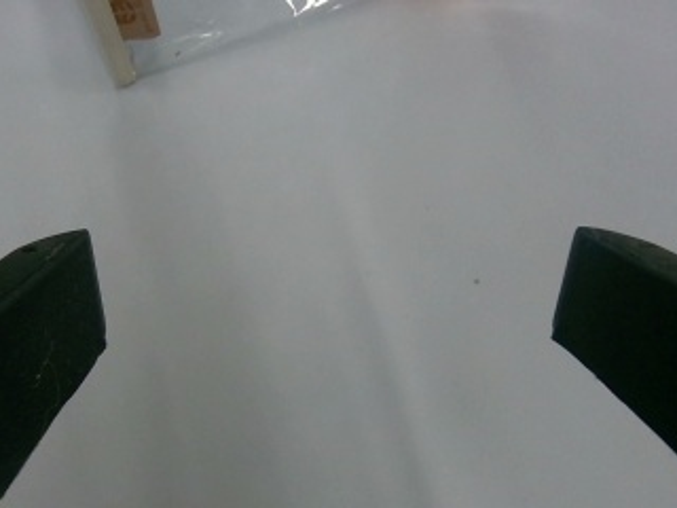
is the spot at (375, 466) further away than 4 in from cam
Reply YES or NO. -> YES
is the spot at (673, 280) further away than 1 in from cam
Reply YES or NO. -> YES
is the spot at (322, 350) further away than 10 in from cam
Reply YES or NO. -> NO
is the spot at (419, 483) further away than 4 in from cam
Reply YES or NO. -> YES
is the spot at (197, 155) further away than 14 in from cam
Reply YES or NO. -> NO
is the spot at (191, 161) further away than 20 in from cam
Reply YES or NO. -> NO
